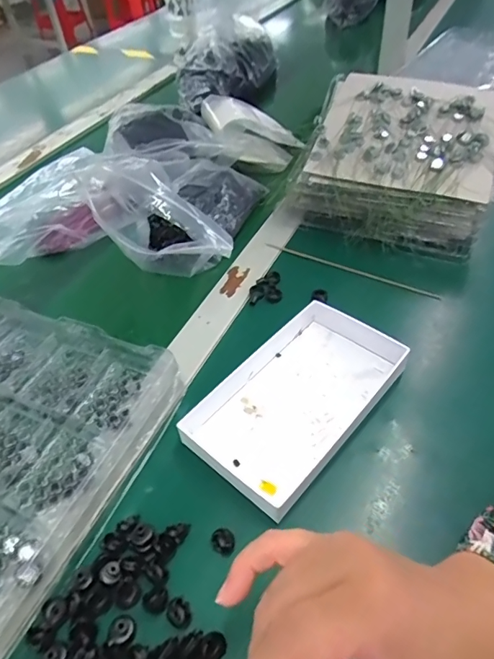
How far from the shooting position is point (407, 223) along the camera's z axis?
18.76 inches

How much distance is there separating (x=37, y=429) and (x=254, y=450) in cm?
17.0

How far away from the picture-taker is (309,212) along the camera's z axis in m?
0.54

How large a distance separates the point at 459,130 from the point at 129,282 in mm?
419

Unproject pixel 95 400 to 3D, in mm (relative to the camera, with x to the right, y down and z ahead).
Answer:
(-122, 57, 371)

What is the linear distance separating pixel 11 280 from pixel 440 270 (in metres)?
0.51

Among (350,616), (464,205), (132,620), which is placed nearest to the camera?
(350,616)

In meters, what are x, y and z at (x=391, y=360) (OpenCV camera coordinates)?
(0.126, 0.027, 0.400)

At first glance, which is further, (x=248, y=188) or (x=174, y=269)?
(x=248, y=188)

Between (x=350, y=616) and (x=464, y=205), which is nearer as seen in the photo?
(x=350, y=616)

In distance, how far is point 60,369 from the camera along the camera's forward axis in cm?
39.8

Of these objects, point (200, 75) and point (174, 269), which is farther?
point (200, 75)

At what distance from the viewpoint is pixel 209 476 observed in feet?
1.12

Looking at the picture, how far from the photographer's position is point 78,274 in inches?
22.72

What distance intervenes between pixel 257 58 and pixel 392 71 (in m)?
0.26

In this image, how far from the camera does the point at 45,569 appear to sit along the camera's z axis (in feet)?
0.98

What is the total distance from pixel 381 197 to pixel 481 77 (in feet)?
2.00

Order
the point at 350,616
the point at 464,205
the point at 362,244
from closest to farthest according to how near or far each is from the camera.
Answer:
the point at 350,616, the point at 464,205, the point at 362,244

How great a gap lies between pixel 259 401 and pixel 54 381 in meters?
0.17

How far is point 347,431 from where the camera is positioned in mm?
357

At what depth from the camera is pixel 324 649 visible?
0.17 meters

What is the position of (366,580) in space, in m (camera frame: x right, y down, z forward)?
(0.046, 0.097, 0.178)

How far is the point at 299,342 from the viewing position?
1.396ft
